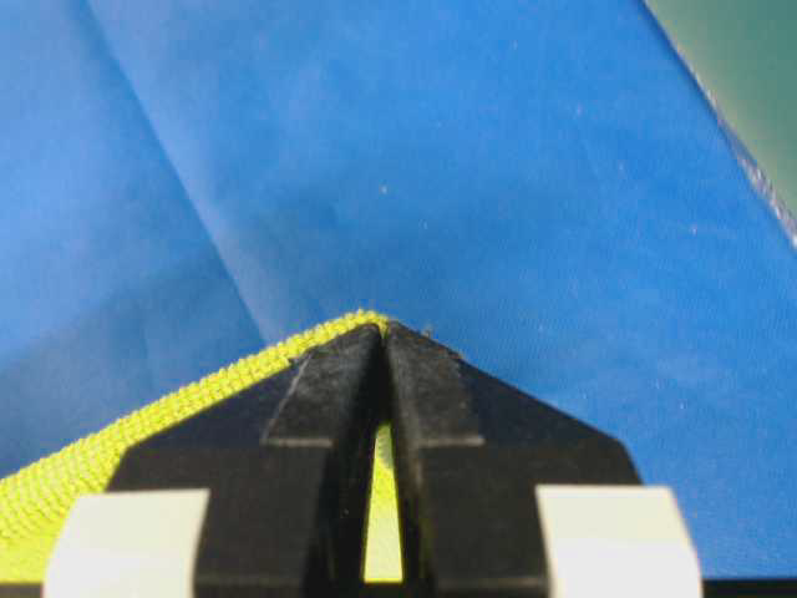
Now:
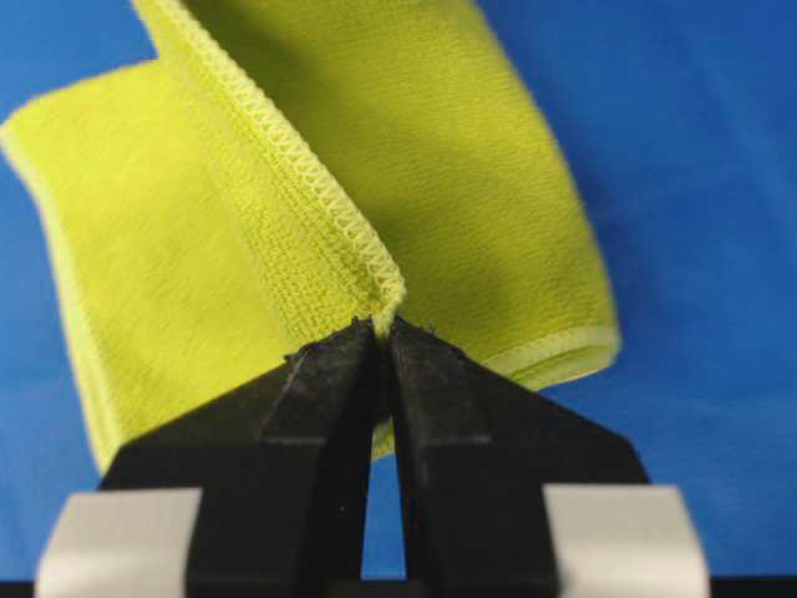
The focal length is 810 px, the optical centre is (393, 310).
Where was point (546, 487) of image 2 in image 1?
on the gripper
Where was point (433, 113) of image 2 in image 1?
out of view
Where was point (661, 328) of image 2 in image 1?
out of view
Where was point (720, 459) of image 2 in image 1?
out of view
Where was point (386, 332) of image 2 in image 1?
moved
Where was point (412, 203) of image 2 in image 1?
out of view
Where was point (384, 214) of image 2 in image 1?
out of view
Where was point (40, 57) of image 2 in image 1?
out of view
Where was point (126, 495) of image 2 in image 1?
on the gripper
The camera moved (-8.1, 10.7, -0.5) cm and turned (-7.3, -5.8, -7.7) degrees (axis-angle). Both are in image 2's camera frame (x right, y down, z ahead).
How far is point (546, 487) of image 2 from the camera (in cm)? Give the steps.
In image 1: it moves with the camera, so can't triangulate
Depth by eye ≈ 7.9 cm
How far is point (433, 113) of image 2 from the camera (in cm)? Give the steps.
In image 1: out of view, so can't triangulate
Depth by eye ≈ 21.6 cm
